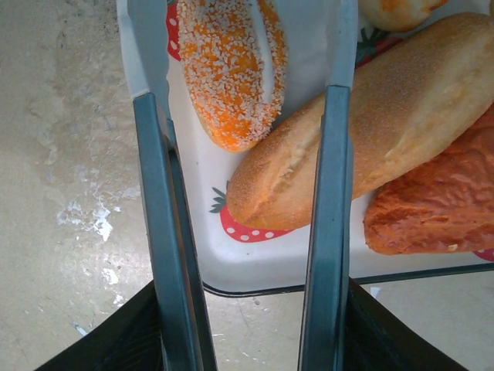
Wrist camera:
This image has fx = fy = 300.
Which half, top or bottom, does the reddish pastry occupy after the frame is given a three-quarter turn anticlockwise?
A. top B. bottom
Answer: B.
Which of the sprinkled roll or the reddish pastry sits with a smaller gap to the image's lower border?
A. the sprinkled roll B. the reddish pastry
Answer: B.
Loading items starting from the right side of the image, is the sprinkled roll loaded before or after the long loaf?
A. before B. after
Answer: B.
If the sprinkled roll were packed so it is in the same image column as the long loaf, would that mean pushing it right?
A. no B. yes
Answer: B.
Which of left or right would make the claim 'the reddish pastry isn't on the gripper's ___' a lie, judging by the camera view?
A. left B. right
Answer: B.
